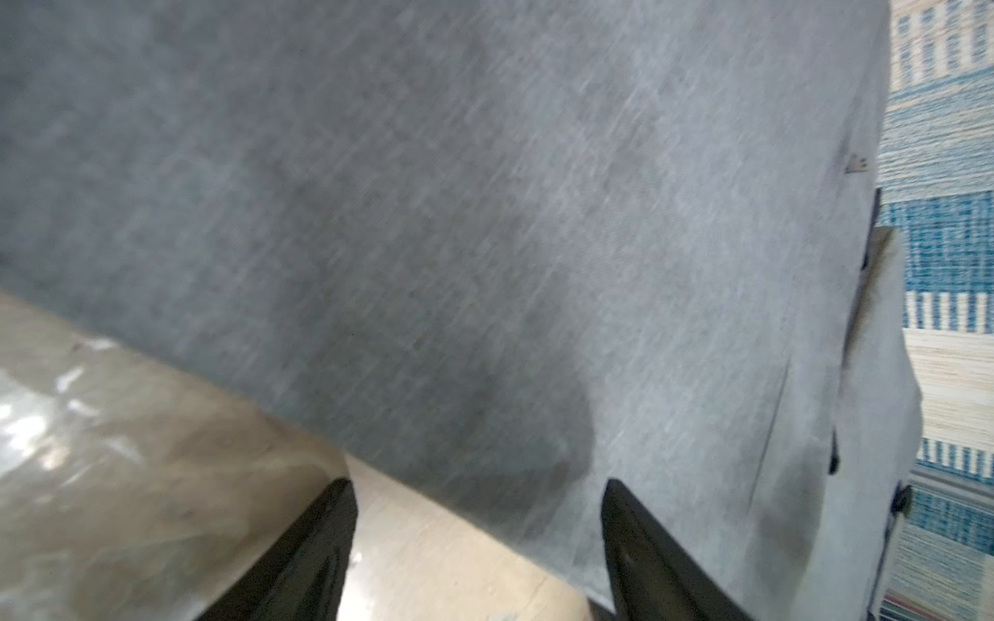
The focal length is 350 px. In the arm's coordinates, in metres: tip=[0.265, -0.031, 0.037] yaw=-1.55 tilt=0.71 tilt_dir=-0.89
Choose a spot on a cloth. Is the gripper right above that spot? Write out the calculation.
Cloth: pixel (495, 231)
Spot straight below the gripper: (474, 488)
Offset right in the picture ≈ -0.002 m
Offset up in the picture ≈ 0.067 m
Picture right, in the arm's axes = (cos(yaw), sin(yaw)) = (cos(-1.55), sin(-1.55)) = (0.021, -1.000)
Picture up, in the arm's axes = (-sin(yaw), cos(yaw)) = (1.000, 0.021)
Move = offset right × picture right + offset up × picture up = -0.002 × (0.021, -1.000) + 0.067 × (1.000, 0.021) = (0.067, 0.003) m
Target = tip + move = (0.265, -0.031) + (0.067, 0.003) = (0.332, -0.028) m
Length of the move = √(0.067² + 0.003²) = 0.067 m
Lined up (within 0.02 m)? 0.067 ≥ 0.02, so no
